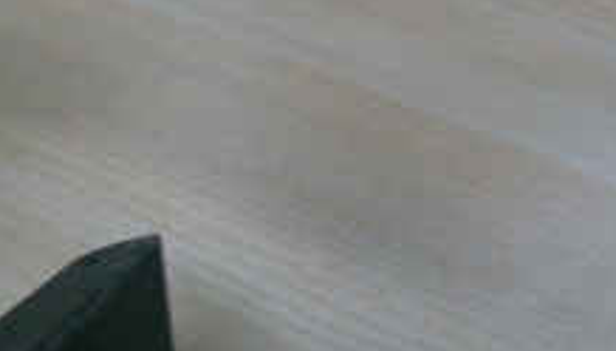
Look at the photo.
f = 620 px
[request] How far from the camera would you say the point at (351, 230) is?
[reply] around 10.9 cm
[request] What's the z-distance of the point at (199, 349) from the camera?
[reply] around 10.1 cm
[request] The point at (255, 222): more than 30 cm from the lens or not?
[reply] no
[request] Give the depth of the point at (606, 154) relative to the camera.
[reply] around 11.1 cm
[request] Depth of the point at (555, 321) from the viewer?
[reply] around 9.5 cm
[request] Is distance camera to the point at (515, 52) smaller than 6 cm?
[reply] no
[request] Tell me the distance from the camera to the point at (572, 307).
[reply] around 9.6 cm
